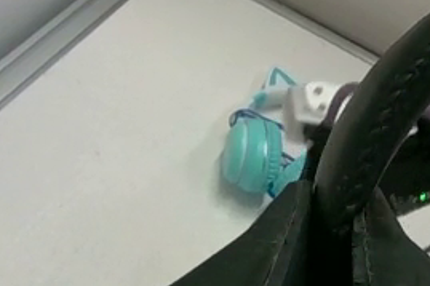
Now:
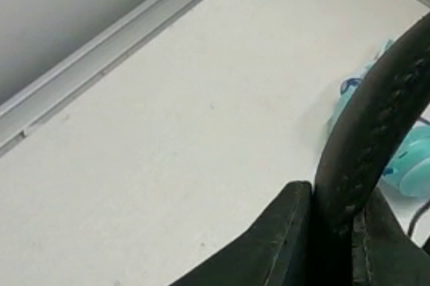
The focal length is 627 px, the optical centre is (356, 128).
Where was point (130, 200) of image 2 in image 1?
[13, 262]
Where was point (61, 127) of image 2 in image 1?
out of view
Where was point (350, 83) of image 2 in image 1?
[239, 115]
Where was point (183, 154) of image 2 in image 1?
[68, 206]
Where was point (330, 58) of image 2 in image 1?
[216, 92]
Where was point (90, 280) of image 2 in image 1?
out of view
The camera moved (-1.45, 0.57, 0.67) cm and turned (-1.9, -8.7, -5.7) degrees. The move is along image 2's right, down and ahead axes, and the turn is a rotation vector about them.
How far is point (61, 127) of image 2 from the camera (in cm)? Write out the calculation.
Match in image 1: out of view, so can't triangulate
Depth by eye ≈ 66.2 cm
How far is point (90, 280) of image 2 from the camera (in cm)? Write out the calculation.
Match in image 1: out of view, so can't triangulate
Depth by eye ≈ 58.5 cm
